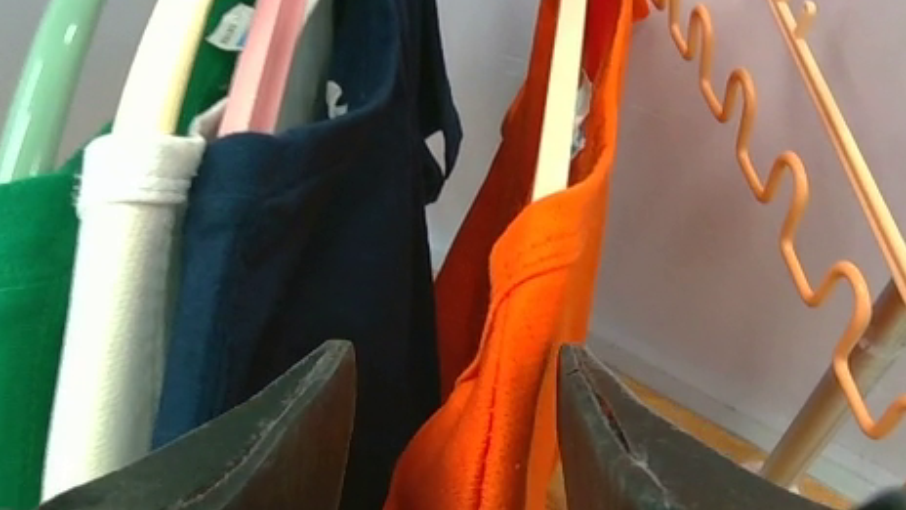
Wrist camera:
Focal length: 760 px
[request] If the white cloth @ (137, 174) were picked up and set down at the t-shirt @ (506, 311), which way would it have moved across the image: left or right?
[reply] right
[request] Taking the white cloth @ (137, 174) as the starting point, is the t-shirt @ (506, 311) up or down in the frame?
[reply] down
